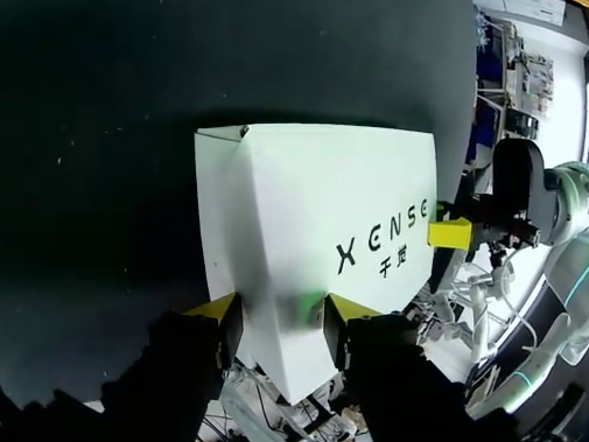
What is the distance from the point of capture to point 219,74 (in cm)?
9.7

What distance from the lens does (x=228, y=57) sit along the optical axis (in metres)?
0.10

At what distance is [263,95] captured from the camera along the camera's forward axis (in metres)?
0.12

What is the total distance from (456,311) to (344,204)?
223.8 centimetres

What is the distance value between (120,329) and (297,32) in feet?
0.67

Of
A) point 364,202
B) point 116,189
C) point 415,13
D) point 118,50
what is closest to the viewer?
point 118,50

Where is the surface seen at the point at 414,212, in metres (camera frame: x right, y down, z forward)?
(0.090, -0.005, 0.170)

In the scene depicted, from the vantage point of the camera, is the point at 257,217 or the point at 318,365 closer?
the point at 257,217

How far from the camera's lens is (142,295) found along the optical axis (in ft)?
0.38

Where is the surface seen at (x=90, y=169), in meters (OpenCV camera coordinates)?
(-0.086, -0.020, 0.076)

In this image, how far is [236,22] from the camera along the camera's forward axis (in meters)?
0.09

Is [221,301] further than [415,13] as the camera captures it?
No

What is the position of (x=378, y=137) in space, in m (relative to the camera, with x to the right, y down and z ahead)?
(0.047, -0.046, 0.125)

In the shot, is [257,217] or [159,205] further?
[159,205]

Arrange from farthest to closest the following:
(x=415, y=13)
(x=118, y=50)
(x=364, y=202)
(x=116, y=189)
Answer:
(x=415, y=13)
(x=364, y=202)
(x=116, y=189)
(x=118, y=50)

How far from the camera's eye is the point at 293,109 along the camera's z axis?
132 mm

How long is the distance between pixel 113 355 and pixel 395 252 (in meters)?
0.20

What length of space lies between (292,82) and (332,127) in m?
0.05

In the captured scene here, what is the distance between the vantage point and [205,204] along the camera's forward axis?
0.360 feet

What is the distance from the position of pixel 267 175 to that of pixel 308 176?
1.9 centimetres

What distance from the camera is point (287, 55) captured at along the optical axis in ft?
0.38

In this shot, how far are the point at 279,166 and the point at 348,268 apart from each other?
0.209 ft

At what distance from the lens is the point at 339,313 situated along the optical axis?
90mm
